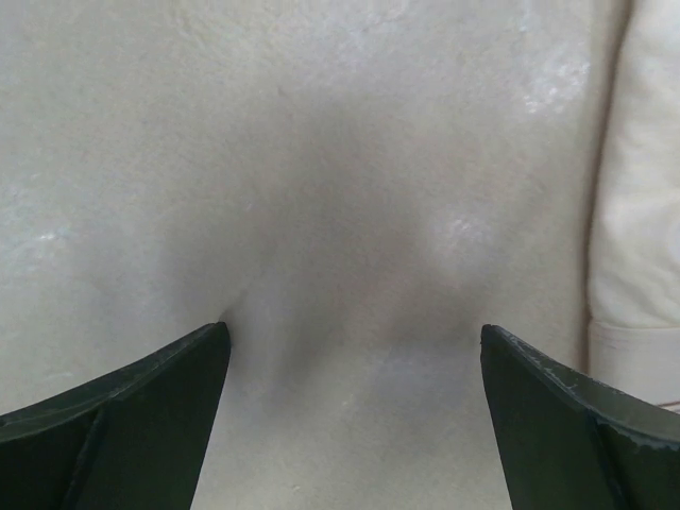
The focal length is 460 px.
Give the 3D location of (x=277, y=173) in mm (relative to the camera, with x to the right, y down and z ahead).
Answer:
(-19, -25, 143)

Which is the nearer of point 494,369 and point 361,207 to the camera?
point 494,369

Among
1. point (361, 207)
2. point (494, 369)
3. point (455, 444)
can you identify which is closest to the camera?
point (494, 369)

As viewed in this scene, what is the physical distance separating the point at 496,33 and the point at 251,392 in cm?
14.2

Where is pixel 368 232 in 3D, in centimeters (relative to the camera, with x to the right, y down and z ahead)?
(0.9, -0.7, 15.0)

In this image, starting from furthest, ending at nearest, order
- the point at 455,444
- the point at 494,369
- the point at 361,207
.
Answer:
the point at 455,444 → the point at 361,207 → the point at 494,369

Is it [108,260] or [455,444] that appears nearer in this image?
[108,260]

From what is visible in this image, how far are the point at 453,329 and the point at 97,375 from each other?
0.397ft

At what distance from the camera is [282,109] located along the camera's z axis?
138 mm

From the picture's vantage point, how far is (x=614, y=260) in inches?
6.22

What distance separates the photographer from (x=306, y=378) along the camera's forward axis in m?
0.162

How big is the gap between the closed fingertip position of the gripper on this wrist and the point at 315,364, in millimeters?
22

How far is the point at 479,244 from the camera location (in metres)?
0.155

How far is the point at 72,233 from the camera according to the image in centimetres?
14.4

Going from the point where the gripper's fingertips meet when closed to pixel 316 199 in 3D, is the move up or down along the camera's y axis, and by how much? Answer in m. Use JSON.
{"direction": "up", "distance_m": 0.043}

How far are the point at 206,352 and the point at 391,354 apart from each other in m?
0.064

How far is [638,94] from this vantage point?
0.143 metres

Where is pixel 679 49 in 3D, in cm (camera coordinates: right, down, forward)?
(10.9, -6.6, 13.8)

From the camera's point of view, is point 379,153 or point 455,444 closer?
point 379,153

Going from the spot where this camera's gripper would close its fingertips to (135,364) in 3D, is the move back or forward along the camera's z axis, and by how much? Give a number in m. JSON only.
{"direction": "back", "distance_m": 0.040}

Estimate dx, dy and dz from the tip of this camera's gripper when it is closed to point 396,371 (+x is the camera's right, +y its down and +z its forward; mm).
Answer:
(16, 17, 15)

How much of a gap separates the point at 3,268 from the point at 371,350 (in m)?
0.117

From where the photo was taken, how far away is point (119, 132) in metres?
0.137

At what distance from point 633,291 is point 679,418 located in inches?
4.13

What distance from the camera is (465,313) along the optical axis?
16.0 cm

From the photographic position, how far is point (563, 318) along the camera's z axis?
0.534 ft

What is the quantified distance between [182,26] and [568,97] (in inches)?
4.70
